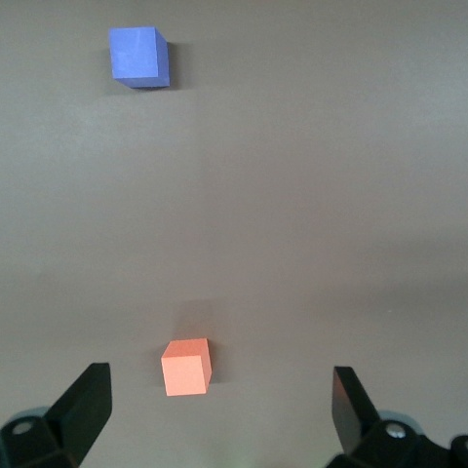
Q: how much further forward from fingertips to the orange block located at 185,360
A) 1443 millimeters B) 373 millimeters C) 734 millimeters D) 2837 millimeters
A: B)
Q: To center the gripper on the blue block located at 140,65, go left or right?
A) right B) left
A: B)
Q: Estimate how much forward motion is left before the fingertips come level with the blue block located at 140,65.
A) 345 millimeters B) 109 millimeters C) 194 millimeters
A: A)
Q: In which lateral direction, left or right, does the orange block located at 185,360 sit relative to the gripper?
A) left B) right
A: A)
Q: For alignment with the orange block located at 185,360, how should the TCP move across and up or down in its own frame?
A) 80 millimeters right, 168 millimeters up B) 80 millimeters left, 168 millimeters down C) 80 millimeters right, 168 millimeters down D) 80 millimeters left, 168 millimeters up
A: B)
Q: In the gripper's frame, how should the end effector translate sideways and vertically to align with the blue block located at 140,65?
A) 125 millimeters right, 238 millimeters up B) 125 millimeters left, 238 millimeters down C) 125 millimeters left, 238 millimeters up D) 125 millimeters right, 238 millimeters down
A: C)
